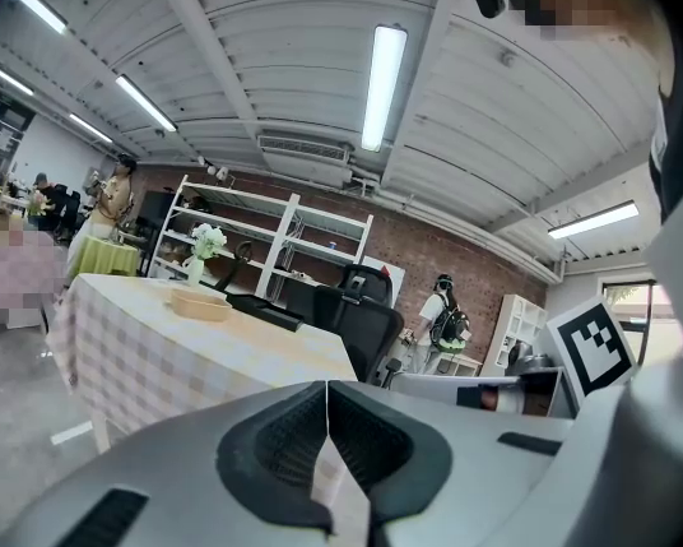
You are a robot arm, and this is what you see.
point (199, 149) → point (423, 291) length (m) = 5.06
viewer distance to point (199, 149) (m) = 3.05
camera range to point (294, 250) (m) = 2.83
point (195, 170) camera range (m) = 3.01
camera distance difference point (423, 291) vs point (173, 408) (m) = 2.60
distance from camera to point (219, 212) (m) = 2.95
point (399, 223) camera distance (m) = 2.97
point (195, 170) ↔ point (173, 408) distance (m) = 4.43
